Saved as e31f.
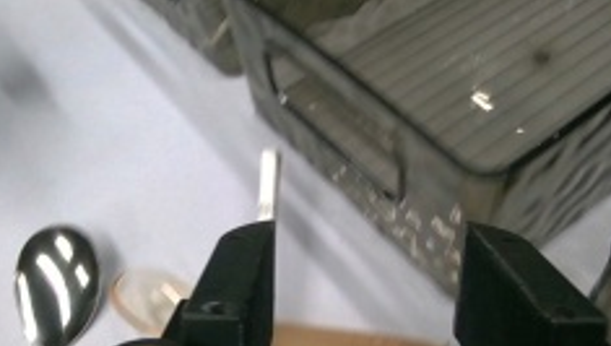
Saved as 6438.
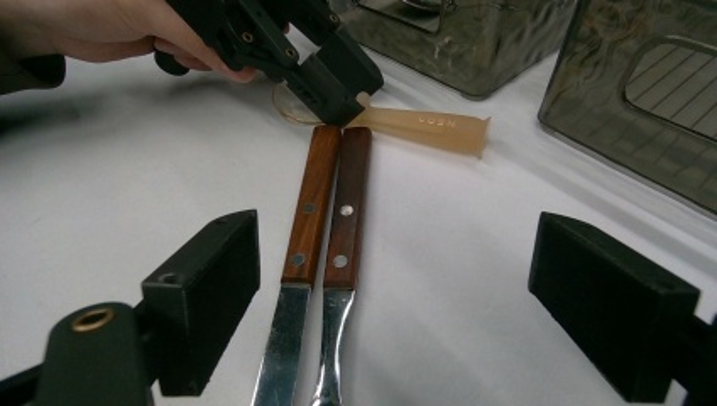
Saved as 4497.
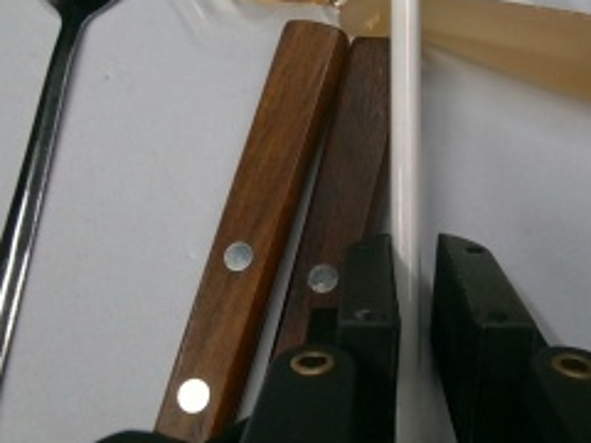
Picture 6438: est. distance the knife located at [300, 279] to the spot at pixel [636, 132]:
0.161 m
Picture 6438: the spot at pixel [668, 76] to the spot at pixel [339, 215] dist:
0.219 m
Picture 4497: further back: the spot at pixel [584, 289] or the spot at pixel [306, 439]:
the spot at pixel [584, 289]
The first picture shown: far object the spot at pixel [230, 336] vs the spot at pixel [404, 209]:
the spot at pixel [404, 209]
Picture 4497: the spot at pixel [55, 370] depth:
0.114 m
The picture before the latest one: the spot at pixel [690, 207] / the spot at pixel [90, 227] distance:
0.288 m
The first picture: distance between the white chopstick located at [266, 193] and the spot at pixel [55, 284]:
0.092 m
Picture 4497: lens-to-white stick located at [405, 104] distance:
0.110 m
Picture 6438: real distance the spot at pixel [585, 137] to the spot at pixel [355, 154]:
0.116 m
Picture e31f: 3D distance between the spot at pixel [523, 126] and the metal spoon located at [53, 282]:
0.215 m
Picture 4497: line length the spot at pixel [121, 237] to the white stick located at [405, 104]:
0.068 m
